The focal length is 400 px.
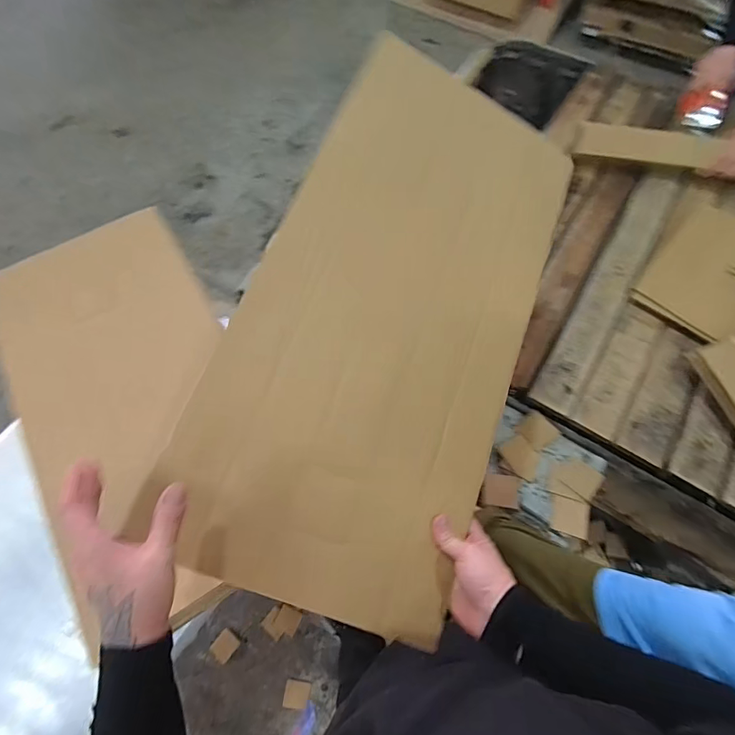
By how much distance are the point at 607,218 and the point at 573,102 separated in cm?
46.4

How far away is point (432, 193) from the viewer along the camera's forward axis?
0.552 m

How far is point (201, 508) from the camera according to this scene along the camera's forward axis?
0.388 metres

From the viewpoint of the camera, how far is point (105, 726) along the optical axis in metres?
0.295

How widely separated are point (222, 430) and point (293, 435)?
75 mm

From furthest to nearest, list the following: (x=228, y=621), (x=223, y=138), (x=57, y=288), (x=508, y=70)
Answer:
1. (x=223, y=138)
2. (x=508, y=70)
3. (x=228, y=621)
4. (x=57, y=288)

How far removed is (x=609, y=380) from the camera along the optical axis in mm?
870

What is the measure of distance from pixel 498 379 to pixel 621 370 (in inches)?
21.21

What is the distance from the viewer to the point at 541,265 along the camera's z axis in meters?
0.560

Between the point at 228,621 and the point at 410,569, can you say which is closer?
the point at 410,569

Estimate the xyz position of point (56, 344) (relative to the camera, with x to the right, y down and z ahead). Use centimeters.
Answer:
(-51.1, -3.7, 65.3)

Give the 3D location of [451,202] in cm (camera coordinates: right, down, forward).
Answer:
(11.7, -23.1, 55.6)

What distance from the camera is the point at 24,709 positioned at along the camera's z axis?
23.43 inches

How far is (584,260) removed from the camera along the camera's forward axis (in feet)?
3.242

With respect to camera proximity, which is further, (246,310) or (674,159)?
(674,159)

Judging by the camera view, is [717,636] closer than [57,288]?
Yes

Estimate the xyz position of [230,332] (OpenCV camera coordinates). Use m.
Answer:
(-0.147, -0.038, 0.428)

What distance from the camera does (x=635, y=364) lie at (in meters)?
0.886

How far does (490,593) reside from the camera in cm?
39.4

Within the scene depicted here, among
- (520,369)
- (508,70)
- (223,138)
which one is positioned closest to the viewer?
(520,369)

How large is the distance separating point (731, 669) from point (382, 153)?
25.91 inches

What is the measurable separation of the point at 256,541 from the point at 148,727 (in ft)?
0.495

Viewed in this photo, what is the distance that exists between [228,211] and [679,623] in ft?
7.279
